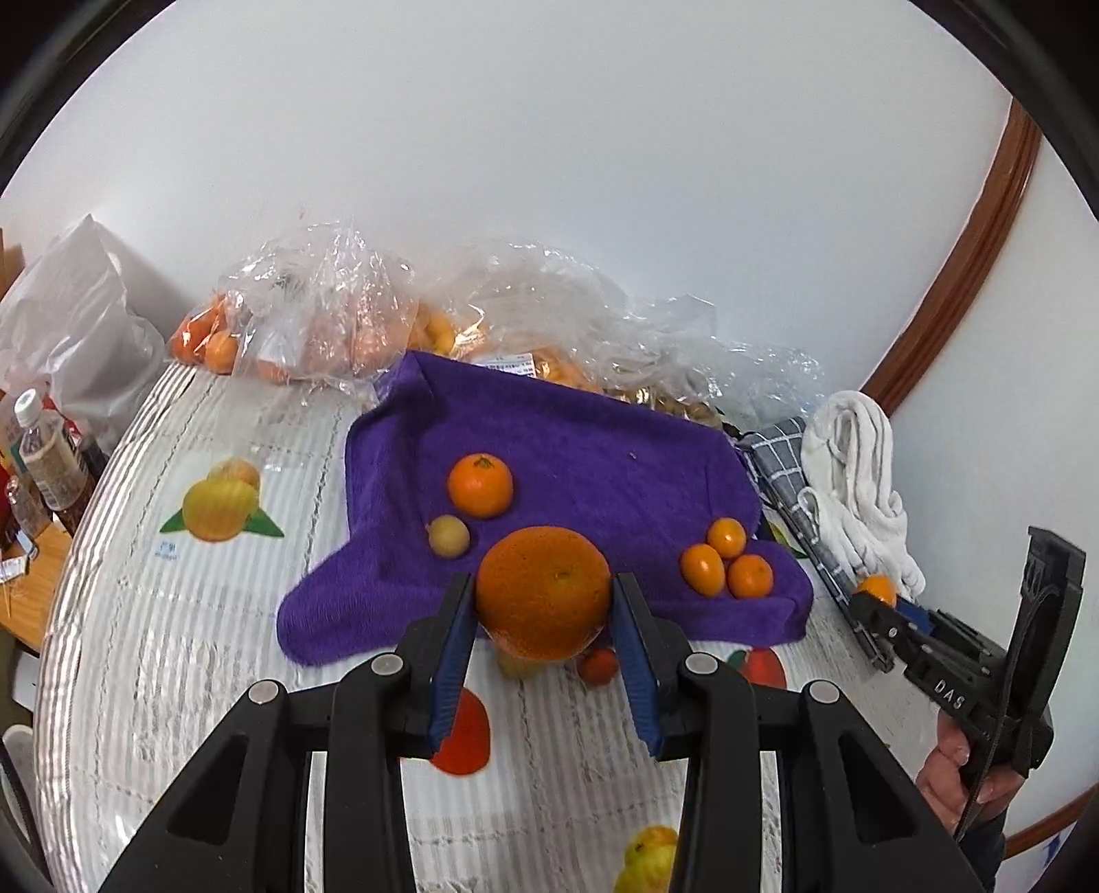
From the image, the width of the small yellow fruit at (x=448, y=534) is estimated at 2.4 centimeters.
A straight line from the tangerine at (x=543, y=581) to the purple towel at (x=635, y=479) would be 27.3 centimeters long.
